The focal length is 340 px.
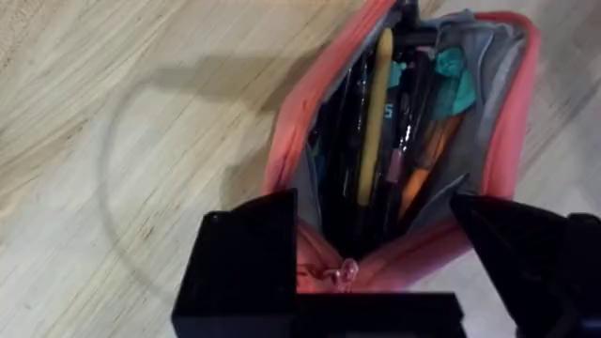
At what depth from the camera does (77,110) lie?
23.8 centimetres

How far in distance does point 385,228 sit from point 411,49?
118 millimetres

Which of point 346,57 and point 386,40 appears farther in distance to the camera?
point 386,40

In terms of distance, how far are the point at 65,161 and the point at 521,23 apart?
11.84 inches

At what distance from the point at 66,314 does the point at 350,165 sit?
0.235 metres

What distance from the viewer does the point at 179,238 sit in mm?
253

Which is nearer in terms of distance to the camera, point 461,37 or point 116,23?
point 461,37

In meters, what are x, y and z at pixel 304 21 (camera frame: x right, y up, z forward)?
(0.005, 0.108, 0.243)

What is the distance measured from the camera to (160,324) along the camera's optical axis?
0.848 feet

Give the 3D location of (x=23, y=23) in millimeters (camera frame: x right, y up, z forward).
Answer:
(-184, 100, 229)

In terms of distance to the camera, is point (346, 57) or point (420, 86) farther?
point (420, 86)

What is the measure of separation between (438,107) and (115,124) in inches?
8.66

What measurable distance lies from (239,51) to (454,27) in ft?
0.463

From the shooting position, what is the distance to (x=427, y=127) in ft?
0.734

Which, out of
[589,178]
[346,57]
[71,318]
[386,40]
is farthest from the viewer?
[589,178]

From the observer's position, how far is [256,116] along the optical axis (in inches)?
9.75

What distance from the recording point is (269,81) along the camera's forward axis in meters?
0.246

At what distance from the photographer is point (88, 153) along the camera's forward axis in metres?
0.241

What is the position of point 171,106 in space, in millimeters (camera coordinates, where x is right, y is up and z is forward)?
(-90, 47, 242)

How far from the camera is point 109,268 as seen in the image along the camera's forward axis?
251mm

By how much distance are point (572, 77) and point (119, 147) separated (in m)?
0.343

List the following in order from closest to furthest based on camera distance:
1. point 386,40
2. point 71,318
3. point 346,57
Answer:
point 346,57
point 386,40
point 71,318

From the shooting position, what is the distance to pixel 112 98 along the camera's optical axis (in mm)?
239
